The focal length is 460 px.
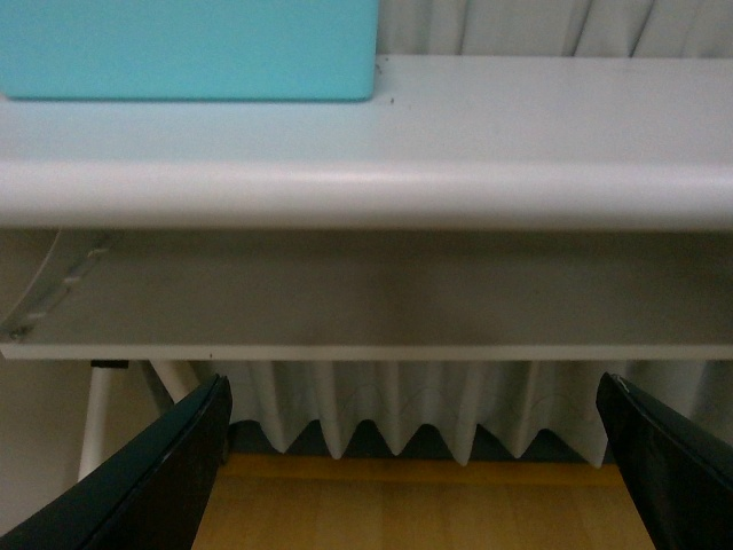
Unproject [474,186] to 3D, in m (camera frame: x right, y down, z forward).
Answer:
(0.048, -0.042, 0.202)

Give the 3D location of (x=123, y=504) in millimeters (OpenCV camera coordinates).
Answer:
(-34, 32, 64)

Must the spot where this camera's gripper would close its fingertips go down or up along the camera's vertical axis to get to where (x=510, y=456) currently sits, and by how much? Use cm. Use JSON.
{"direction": "down", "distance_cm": 31.8}

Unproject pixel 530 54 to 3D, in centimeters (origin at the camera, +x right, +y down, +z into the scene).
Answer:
(19.0, -26.2, 52.3)

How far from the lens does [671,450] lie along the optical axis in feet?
0.255

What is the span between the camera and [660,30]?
0.531 meters

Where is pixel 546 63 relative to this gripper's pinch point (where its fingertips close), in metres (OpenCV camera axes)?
(0.199, -0.272, 0.419)

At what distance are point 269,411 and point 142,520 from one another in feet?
2.637

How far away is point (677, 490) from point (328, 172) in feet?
0.551

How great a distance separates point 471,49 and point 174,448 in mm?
573

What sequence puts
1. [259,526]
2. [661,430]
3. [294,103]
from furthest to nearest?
[259,526] → [294,103] → [661,430]

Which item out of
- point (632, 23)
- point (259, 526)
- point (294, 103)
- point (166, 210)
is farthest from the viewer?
point (259, 526)

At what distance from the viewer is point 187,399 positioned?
0.282 ft

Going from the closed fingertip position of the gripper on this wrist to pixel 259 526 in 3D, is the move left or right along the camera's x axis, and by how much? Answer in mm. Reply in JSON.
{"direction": "left", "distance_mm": 193}

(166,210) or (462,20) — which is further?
(462,20)

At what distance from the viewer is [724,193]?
199mm

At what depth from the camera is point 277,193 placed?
0.651 ft

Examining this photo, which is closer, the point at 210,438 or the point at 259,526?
the point at 210,438

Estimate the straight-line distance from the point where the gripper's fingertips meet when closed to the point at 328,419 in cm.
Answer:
77.2

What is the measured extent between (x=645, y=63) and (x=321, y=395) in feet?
2.198

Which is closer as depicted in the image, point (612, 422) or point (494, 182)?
point (612, 422)

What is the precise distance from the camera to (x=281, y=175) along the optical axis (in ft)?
0.661

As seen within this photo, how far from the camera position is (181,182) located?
0.198 m

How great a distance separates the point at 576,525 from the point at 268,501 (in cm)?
54.0

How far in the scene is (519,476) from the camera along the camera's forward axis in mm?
852

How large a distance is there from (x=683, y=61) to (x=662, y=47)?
31mm

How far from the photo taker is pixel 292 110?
283 millimetres
